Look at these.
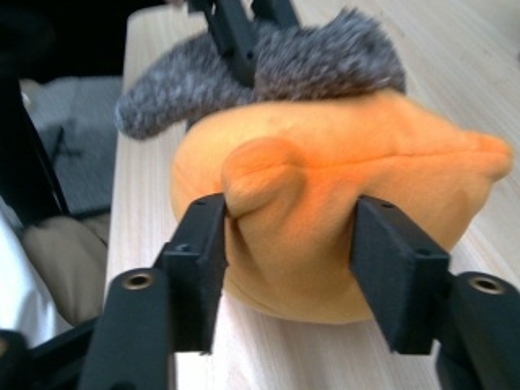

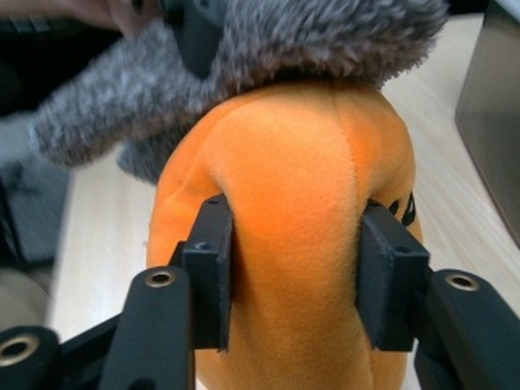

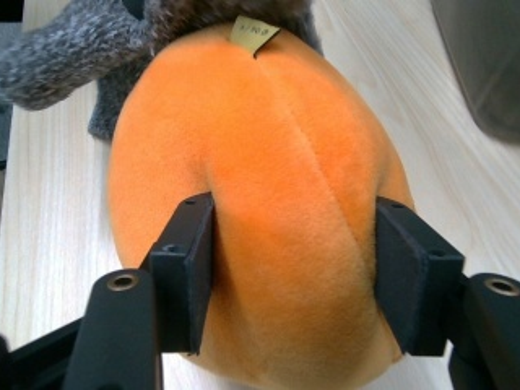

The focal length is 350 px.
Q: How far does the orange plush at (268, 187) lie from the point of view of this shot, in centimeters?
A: 8.6 cm
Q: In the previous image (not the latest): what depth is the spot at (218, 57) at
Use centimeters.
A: 10.2 cm
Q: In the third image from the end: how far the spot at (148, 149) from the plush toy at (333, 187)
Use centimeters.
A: 21.6 cm
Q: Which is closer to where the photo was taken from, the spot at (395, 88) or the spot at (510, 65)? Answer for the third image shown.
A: the spot at (510, 65)
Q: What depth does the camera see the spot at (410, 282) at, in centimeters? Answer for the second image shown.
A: 6.7 cm
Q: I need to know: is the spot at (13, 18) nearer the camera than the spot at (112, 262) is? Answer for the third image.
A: no
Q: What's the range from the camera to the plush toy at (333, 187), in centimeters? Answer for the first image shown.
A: 10.2 cm
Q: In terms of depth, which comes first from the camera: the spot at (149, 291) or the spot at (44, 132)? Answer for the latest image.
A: the spot at (149, 291)
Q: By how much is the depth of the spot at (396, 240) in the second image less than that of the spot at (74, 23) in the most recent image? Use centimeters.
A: 6.1 cm
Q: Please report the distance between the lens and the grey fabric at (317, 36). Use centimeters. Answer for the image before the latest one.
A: 8.8 cm
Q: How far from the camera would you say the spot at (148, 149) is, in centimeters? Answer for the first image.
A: 28.3 cm
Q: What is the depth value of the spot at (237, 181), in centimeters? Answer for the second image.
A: 8.3 cm
